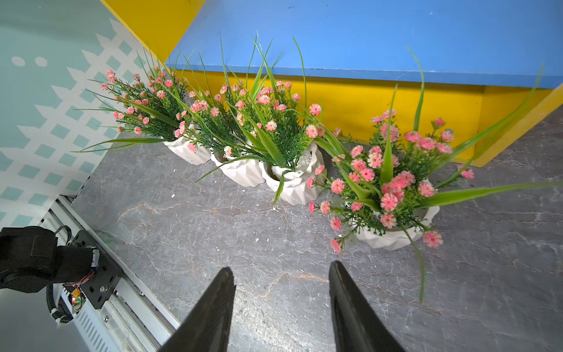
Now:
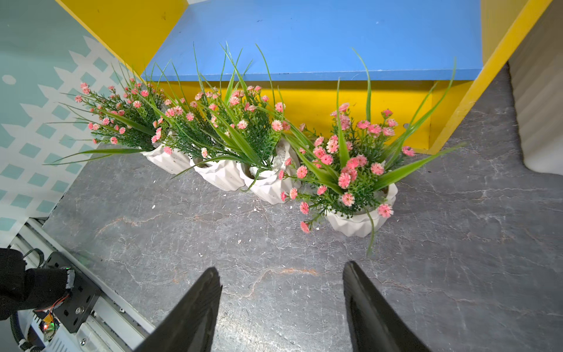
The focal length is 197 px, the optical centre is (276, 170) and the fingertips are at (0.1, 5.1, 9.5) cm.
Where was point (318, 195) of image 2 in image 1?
[351, 211]
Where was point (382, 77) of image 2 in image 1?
[434, 79]
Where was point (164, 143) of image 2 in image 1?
[187, 137]
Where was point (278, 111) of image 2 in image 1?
[312, 114]
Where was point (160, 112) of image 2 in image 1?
[184, 105]
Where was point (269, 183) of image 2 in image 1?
[292, 186]
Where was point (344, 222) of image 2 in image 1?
[374, 237]
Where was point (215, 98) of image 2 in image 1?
[243, 95]
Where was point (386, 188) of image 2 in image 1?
[428, 206]
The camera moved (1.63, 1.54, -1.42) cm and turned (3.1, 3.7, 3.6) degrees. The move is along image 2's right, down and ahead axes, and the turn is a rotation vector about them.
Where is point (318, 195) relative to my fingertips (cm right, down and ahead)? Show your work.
Same point in image 1: (351, 211)
Lens distortion: small
Corrected for the turn = (351, 211) rotated by (-3.1, -3.7, -3.6) degrees = (340, 217)
Shift in x = 340 - 318 = 22 px
Pixels from centre = 340 - 276 = 64 px
Depth = (focal length * move right - pixels from centre * move ahead) / shift = (197 * 1.63 - 64 * (-1.42)) / 22 = (321.11 - (-90.88)) / 22 = 411.99 / 22 = 18.7 cm
Right of the camera: about 3.9 cm
Down from the camera: about 2.2 cm
From the fingertips = (right, down, depth) - fingertips = (3.9, 2.2, 18.7) - (0.1, 5.1, 9.5) = (3.8, -2.9, 9.2) cm
Between the fingers? no
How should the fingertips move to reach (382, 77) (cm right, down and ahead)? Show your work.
Same point in image 1: (434, 79)
Lens distortion: small
Corrected for the turn = (434, 79) rotated by (-3.1, -3.7, -3.6) degrees = (406, 87)
Shift in x = 406 - 382 = 24 px
Pixels from centre = 406 - 276 = 130 px
Depth = (focal length * move right - pixels from centre * move ahead) / shift = (197 * 1.63 - 130 * (-1.42)) / 24 = (321.11 - (-184.6)) / 24 = 505.71 / 24 = 21.1 cm
Right of the camera: about 11.3 cm
Down from the camera: about -9.3 cm
From the fingertips = (right, down, depth) - fingertips = (11.3, -9.3, 21.1) - (0.1, 5.1, 9.5) = (11.2, -14.4, 11.6) cm
Between the fingers? no
